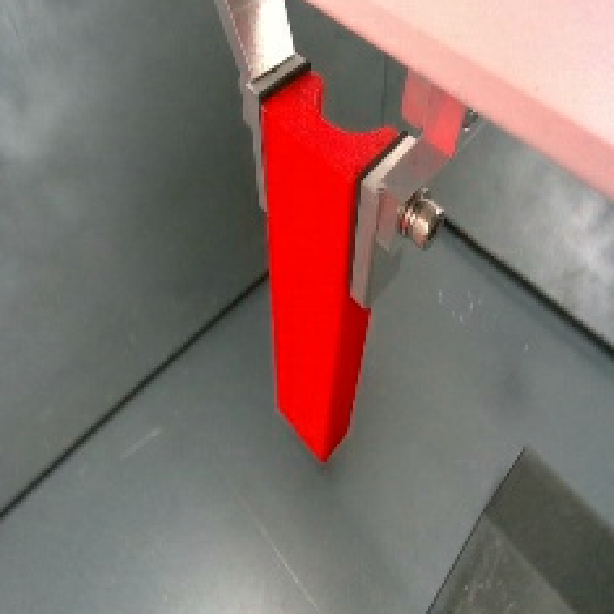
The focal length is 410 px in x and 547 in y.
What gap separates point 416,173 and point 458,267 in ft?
0.872

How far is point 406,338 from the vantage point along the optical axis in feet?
1.044

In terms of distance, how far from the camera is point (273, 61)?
0.127 meters

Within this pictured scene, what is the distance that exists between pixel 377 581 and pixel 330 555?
2.9cm

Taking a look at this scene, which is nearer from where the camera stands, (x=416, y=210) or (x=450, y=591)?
(x=416, y=210)

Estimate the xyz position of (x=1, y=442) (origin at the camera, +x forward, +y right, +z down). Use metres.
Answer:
(0.247, -0.188, 0.063)

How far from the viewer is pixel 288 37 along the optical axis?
0.130m

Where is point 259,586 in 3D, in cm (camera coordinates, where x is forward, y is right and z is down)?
(23.6, -2.7, 12.3)

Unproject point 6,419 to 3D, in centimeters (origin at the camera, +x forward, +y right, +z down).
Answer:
(24.8, -18.5, 5.2)

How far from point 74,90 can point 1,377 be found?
0.473 ft

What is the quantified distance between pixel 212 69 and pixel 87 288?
15.3cm

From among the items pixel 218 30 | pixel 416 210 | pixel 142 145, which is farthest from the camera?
pixel 218 30

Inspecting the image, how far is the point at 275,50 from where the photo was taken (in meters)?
0.127

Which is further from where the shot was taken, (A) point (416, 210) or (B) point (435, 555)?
(B) point (435, 555)

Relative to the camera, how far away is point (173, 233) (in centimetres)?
29.9

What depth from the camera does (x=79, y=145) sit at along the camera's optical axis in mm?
266

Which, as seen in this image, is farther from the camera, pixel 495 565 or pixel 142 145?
pixel 142 145

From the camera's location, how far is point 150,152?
28.8 centimetres

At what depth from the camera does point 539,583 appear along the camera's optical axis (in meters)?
0.231

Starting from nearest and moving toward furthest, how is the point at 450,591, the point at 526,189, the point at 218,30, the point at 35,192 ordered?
the point at 450,591, the point at 35,192, the point at 218,30, the point at 526,189

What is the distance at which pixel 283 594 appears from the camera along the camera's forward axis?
9.22 inches

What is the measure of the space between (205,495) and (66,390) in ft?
0.344

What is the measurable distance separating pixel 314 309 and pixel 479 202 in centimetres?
25.4
